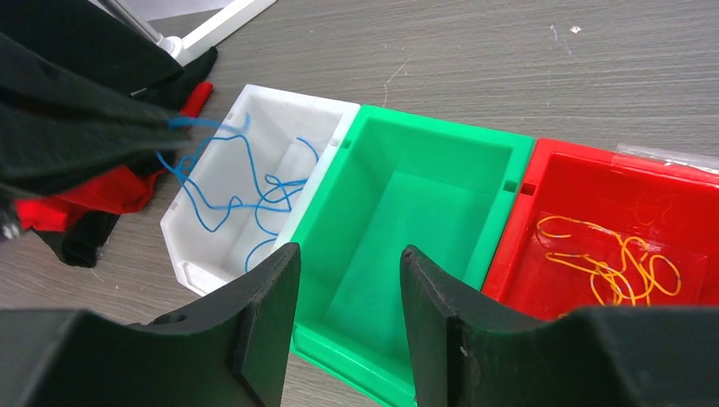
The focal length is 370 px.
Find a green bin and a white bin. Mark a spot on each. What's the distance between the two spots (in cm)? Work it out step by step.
Green bin: pixel (418, 186), depth ≈ 31.2 cm
White bin: pixel (291, 114), depth ≈ 31.4 cm
Difference in the image plane ≈ 12.5 cm
Depth difference = 31.4 - 31.2 = 0.2 cm
Total distance = √(difference in the image plane² + depth difference²) = √(12.5² + 0.2²) = 12.5 cm
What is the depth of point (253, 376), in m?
0.08
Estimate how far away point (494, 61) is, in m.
0.34
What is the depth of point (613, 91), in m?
0.29
